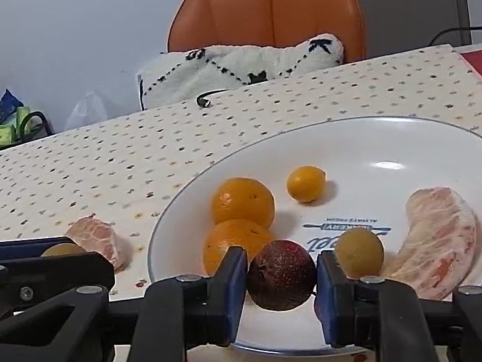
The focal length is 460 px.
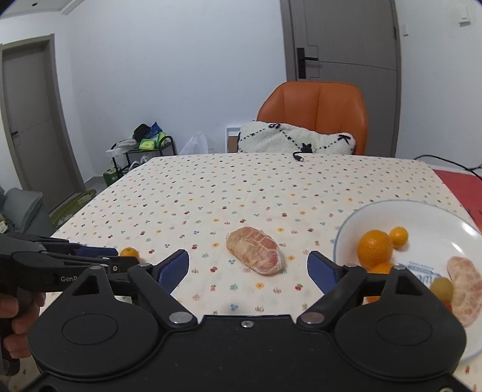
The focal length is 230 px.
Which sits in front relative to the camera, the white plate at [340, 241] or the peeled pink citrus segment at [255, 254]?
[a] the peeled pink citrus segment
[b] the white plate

[b]

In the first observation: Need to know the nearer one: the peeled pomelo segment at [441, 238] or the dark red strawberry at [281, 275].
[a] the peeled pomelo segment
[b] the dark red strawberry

[b]

